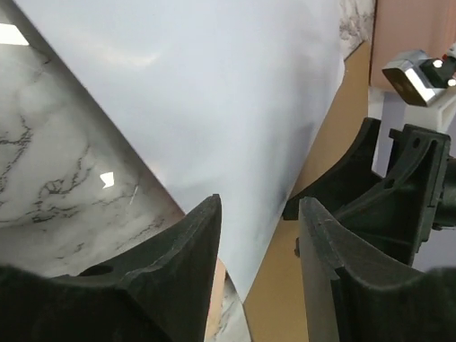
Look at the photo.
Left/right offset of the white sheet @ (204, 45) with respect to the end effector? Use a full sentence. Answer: The side offset from the fingertips to the white sheet @ (204, 45) works out to 3.5 cm left.
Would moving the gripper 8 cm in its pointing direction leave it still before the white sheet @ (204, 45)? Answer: Yes.
